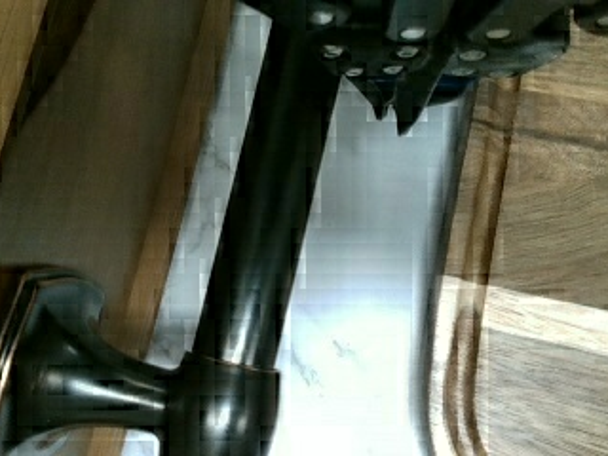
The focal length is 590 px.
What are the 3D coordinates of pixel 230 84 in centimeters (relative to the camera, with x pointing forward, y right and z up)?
(23.4, -2.9, 5.8)

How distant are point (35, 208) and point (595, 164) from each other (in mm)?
185

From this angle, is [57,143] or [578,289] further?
[578,289]

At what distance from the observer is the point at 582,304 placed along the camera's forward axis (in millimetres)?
206

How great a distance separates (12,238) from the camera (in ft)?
0.382

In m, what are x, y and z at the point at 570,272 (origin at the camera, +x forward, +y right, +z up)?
(0.208, 0.092, -0.015)

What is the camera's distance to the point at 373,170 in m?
0.228

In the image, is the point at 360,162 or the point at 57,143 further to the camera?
the point at 360,162

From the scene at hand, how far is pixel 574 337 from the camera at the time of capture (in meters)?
0.205

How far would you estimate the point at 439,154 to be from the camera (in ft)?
0.749

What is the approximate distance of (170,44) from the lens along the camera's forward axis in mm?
185

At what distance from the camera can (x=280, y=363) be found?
0.219m

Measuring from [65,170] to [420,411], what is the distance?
14.9 cm

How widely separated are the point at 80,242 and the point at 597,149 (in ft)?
0.582

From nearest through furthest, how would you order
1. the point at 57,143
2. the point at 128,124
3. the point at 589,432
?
the point at 57,143, the point at 128,124, the point at 589,432

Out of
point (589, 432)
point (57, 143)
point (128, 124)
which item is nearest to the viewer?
point (57, 143)

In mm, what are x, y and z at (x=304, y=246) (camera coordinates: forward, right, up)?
(225, 0, -7)

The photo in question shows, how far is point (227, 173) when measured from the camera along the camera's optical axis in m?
0.229

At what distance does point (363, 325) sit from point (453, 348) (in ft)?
0.106

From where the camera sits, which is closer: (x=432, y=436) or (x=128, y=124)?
(x=128, y=124)

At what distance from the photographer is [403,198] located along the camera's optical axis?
22.6 cm

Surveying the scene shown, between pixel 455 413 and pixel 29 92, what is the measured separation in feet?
0.551

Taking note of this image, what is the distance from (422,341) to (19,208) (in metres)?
0.150
